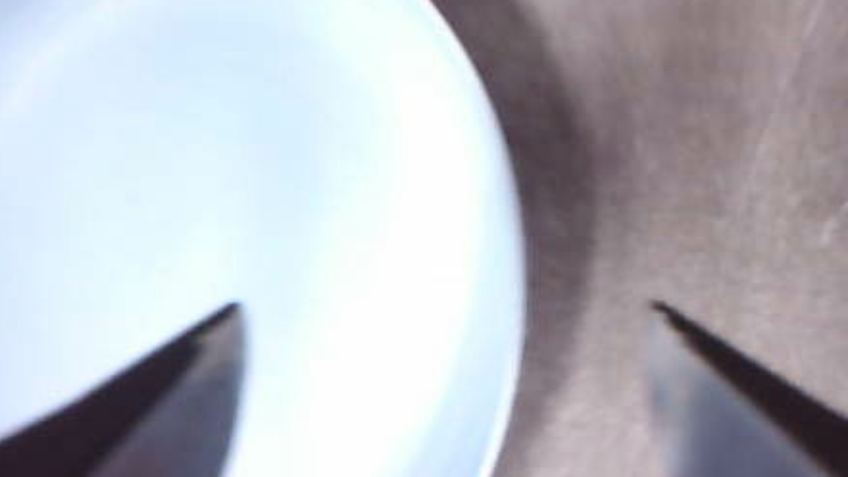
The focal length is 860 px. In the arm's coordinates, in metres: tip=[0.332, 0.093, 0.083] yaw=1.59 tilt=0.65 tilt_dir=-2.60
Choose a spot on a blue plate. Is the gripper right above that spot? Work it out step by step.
Blue plate: at (183, 218)
Spot straight below the gripper: (558, 321)
Error right in the image ≈ -0.108 m
Error up in the image ≈ 0.027 m
Image right, in the arm's axes = (cos(yaw), sin(yaw)) = (cos(1.59), sin(1.59)) = (-0.019, 1.000)
Image up, in the arm's axes = (-sin(yaw), cos(yaw)) = (-1.000, -0.019)
Move = error right × image right + error up × image up = -0.108 × (-0.019, 1.000) + 0.027 × (-1.000, -0.019) = (-0.025, -0.109) m
Target = tip + move = (0.332, 0.093) + (-0.025, -0.109) = (0.307, -0.016) m
Distance to move = √((-0.025)² + (-0.109)²) = 0.112 m
Lined up (within 0.02 m)? 0.112 ≥ 0.02, so no
